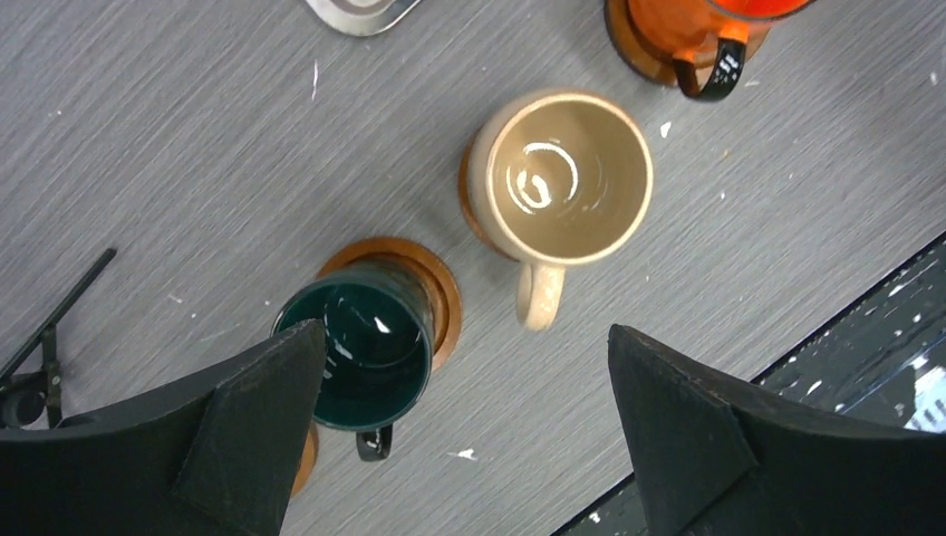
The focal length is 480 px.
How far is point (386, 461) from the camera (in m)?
0.38
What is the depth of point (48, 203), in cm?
33.6
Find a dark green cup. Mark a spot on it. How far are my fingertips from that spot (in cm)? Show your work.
Where the fingertips would meet: at (464, 329), depth ~ 14.9 cm
Dark green cup: at (369, 302), depth ~ 34.1 cm
Ahead = object depth - fingertip depth = 34.1 - 14.9 = 19.2 cm
Right of the fingertips ~ -7.0 cm
Down from the fingertips ~ 0.4 cm
Straight-line distance = sqrt(ahead**2 + right**2 + down**2) = sqrt(19.2**2 + (-7.0)**2 + 0.4**2) = 20.4 cm
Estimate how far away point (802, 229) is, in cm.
34.7
